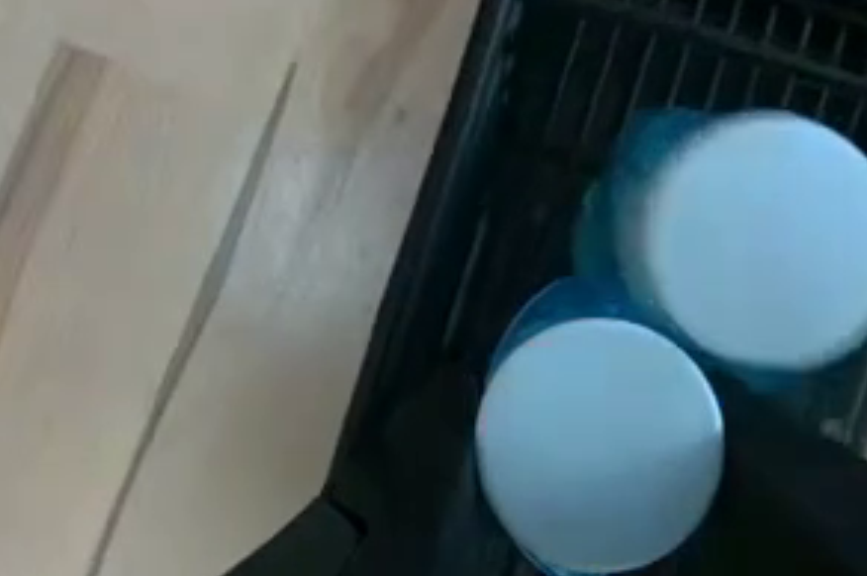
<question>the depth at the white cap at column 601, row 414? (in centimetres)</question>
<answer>8.3 centimetres.</answer>
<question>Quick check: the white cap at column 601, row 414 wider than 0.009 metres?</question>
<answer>Yep.</answer>
